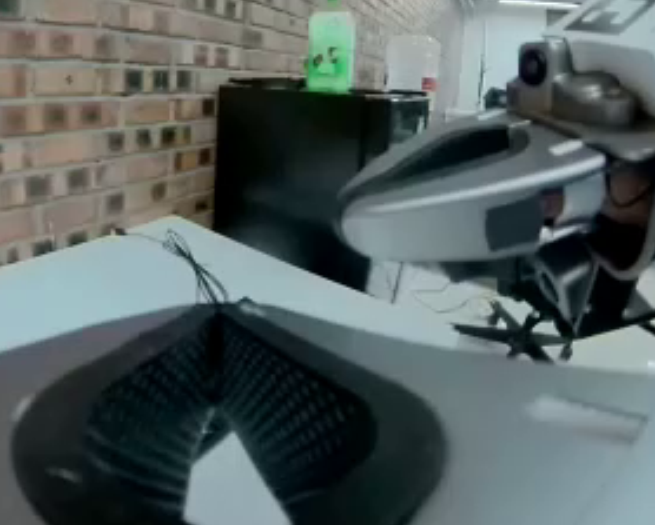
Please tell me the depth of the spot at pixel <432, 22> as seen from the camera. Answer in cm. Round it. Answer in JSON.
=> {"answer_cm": 302}
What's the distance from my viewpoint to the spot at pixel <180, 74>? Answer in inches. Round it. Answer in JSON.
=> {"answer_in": 24}
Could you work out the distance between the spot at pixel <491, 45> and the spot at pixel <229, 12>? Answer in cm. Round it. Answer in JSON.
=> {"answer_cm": 560}
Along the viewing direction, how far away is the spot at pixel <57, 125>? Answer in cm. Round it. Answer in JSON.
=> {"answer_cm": 42}
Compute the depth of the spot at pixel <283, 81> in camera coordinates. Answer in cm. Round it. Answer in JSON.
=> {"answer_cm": 70}
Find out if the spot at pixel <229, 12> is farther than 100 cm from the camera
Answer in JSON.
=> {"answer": false}
